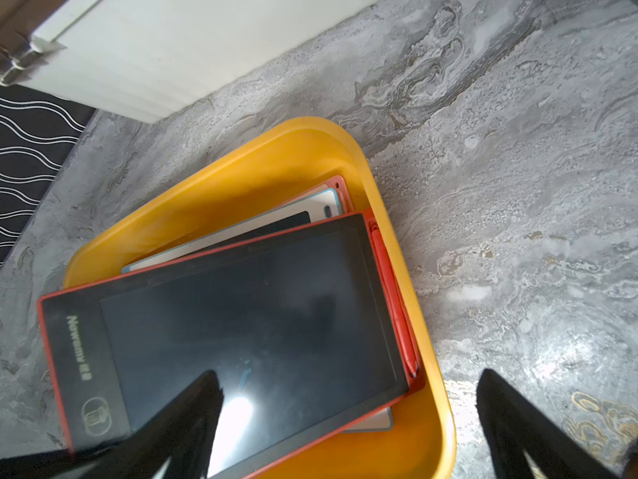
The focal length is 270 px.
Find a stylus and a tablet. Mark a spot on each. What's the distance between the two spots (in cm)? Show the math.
Stylus: at (406, 341), depth ≈ 19.1 cm
Tablet: at (268, 310), depth ≈ 18.7 cm
Offset across the image ≈ 10.0 cm
Depth offset = 19.1 - 18.7 = 0.4 cm
Distance = sqrt(offset across the image^2 + depth offset^2) = sqrt(10.0^2 + 0.4^2) = 10.0 cm
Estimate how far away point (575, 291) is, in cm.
19.2
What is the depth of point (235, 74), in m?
0.28
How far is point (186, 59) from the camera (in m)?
0.24
